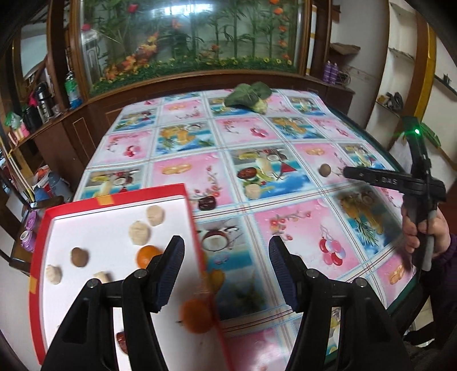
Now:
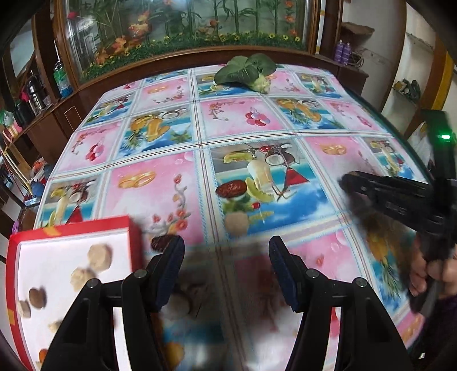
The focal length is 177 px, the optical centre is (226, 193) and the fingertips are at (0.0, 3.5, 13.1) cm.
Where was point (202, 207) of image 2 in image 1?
[229, 184]
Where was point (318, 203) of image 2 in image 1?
[304, 182]
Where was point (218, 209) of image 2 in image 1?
[240, 185]
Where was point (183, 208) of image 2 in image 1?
[215, 185]
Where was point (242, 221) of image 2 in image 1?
[256, 191]
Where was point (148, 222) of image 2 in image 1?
[191, 193]
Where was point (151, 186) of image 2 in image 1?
[190, 172]
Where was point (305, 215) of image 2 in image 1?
[295, 189]
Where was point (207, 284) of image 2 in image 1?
[237, 227]
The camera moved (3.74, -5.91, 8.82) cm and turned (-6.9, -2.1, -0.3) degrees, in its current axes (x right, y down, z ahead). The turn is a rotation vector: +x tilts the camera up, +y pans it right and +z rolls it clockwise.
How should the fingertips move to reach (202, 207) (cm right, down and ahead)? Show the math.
Match in image 1: (229, 184)
Lens distortion: small
Without the rotation = (229, 184) rotated by (6.9, 2.1, 0.3) degrees = (236, 162)
Shift in y = 162 − 207 = -45 px
Pixels from centre = 162 − 193 = -31 px
Depth = (focal length × move down − pixels from centre × move ahead) / shift = (177 × (-5.91) − (-31) × 8.82) / (-45) = (-1046.07 − (-273.42)) / (-45) = -772.65 / (-45) = 17.2 cm
Right of the camera = (x − centre x) × depth / focal length = (202 − 226) × 17.2 / 177 = -2.3 cm
Down from the camera = (y − centre y) × depth / focal length = (207 − 193) × 17.2 / 177 = 1.4 cm
Offset = (right, down, depth) − fingertips = (-2.3, 1.4, 17.2) − (0.0, 3.5, 13.1) = (-2.3, -2.1, 4.1) cm
Between the fingers? no
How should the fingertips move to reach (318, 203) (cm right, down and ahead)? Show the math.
Match in image 1: (304, 182)
Lens distortion: noticeable, but triangulation still works here
Without the rotation = (304, 182) rotated by (6.9, 2.1, 0.3) degrees = (313, 160)
Shift in y = 160 − 203 = -43 px
Pixels from centre = 160 − 193 = -33 px
Depth = (focal length × move down − pixels from centre × move ahead) / shift = (177 × (-5.91) − (-33) × 8.82) / (-43) = (-1046.07 − (-291.06)) / (-43) = -755.01 / (-43) = 17.6 cm
Right of the camera ≈ 10.1 cm
Down from the camera ≈ 1.1 cm
Offset = (right, down, depth) − fingertips = (10.1, 1.1, 17.6) − (0.0, 3.5, 13.1) = (10.1, -2.4, 4.5) cm
Between the fingers? no
